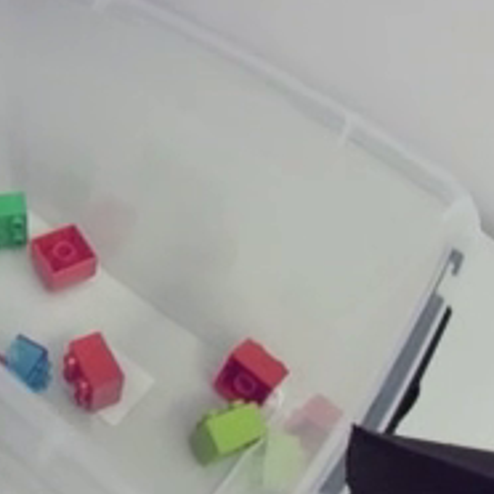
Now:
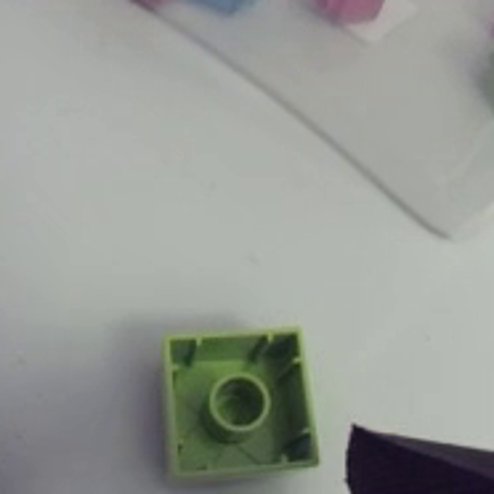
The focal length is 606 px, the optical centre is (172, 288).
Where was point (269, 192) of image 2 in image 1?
out of view
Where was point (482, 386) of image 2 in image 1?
out of view
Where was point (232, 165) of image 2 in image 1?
out of view
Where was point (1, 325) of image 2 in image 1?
out of view
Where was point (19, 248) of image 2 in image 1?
out of view
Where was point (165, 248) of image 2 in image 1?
out of view
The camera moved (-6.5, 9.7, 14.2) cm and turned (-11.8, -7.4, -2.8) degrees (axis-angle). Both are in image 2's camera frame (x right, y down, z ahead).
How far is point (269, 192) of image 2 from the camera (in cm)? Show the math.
Match in image 1: out of view, so can't triangulate
Depth by eye ≈ 17.4 cm
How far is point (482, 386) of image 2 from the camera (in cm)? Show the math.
Match in image 1: out of view, so can't triangulate
Depth by eye ≈ 15.4 cm
